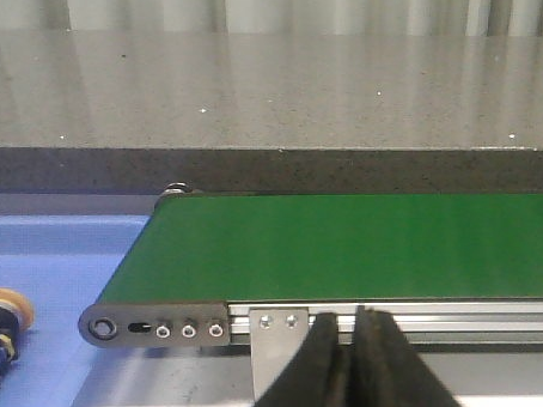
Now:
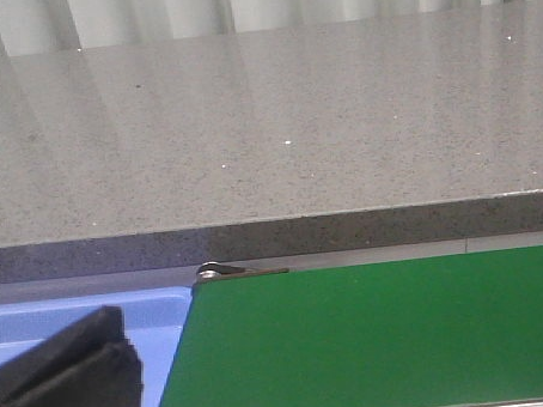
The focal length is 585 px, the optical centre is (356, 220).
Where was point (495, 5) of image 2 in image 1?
[479, 36]
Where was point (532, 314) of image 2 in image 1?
[504, 239]
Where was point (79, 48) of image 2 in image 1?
[68, 29]
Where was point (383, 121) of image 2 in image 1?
[366, 95]
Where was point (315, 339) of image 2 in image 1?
[280, 243]
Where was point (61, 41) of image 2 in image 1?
[51, 20]
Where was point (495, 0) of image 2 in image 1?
[479, 33]
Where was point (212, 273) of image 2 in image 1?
[178, 191]
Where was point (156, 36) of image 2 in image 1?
[147, 26]
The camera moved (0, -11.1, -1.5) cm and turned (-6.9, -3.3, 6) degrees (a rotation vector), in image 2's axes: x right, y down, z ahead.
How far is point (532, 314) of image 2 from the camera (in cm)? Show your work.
Match in image 1: (504, 239)
Lens distortion: small
Corrected for the turn = (504, 239) rotated by (6.9, 3.3, -6) degrees = (539, 151)
Parallax in y = 151 - 314 = -163 px
Pixels from centre = 151 - 220 = -69 px
Depth = (focal length * move down - pixels from centre * move ahead) / parallax = (585 * (-11.1) - (-69) * (-1.5)) / (-163) = (-6493.5 - 103.5) / (-163) = -6597 / (-163) = 40.5 cm
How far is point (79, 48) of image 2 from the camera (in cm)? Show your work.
Match in image 1: (68, 29)
Lens distortion: small
Corrected for the turn = (68, 29) rotated by (6.9, 3.3, -6) degrees = (75, -15)
Parallax in y = -15 - 48 = -63 px
Pixels from centre = -15 - 220 = -235 px
Depth = (focal length * move down - pixels from centre * move ahead) / parallax = (585 * (-11.1) - (-235) * (-1.5)) / (-63) = (-6493.5 - 352.5) / (-63) = -6846 / (-63) = 108.7 cm
